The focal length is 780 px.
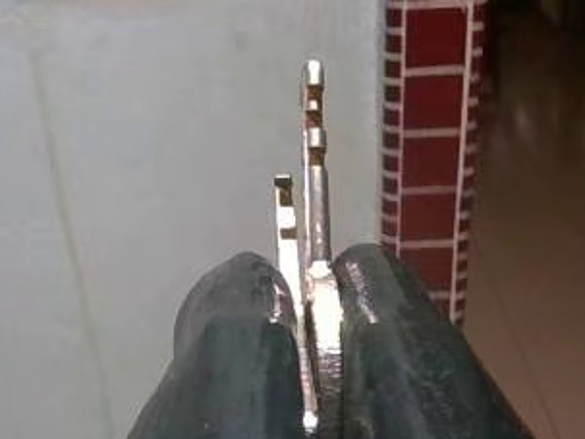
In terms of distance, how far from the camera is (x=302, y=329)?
8.7cm

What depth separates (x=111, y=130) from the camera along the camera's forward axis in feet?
2.229

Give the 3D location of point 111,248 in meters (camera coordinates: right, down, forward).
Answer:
(-0.172, 0.028, 0.729)

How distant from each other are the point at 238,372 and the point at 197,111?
24.20 inches

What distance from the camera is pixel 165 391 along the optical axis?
71mm

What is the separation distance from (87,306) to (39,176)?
5.50 inches

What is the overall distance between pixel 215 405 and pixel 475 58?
58.5 centimetres

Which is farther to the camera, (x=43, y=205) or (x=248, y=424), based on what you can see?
(x=43, y=205)

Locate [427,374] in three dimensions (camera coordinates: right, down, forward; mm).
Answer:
(12, 14, 71)

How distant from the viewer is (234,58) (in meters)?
0.650

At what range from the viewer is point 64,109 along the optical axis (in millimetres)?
673

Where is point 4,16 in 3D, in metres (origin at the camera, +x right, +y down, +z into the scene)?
(-0.240, -0.169, 0.639)

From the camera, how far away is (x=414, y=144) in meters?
0.642

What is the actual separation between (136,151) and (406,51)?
0.248 meters

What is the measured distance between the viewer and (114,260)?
73.4 cm

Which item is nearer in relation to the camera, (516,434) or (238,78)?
(516,434)

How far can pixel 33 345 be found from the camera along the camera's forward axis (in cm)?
77.9

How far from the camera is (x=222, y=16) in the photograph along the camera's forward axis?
2.087 feet

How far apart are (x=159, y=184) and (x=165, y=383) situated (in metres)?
0.638
